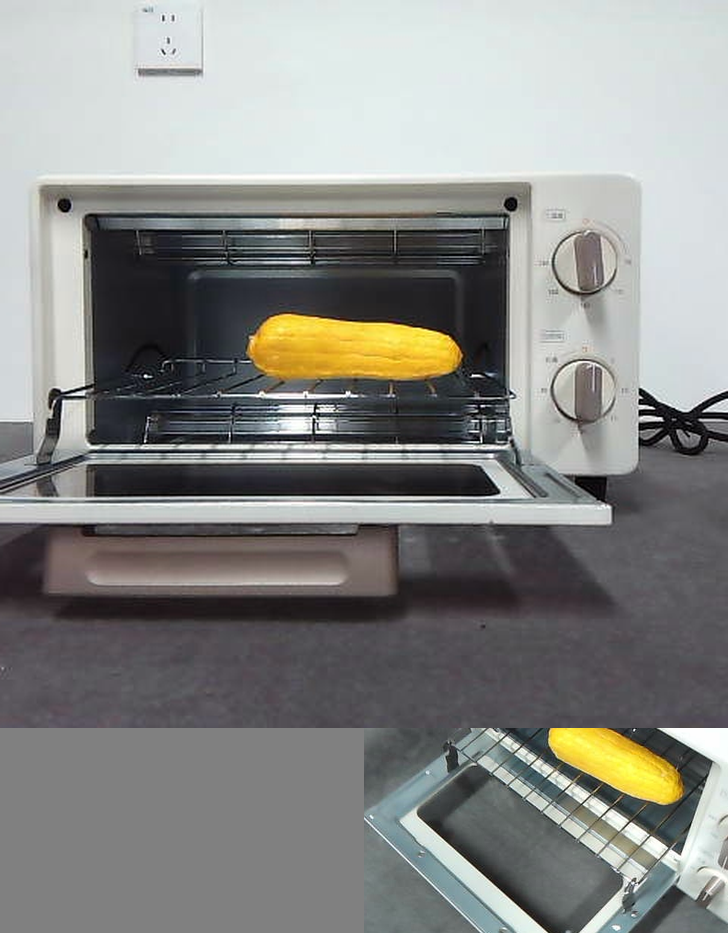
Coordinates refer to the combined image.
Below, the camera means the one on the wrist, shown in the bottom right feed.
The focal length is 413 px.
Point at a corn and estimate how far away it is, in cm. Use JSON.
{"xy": [613, 755], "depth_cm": 35.6}
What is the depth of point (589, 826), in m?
0.425
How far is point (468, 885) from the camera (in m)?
0.419
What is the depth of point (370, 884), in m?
0.460
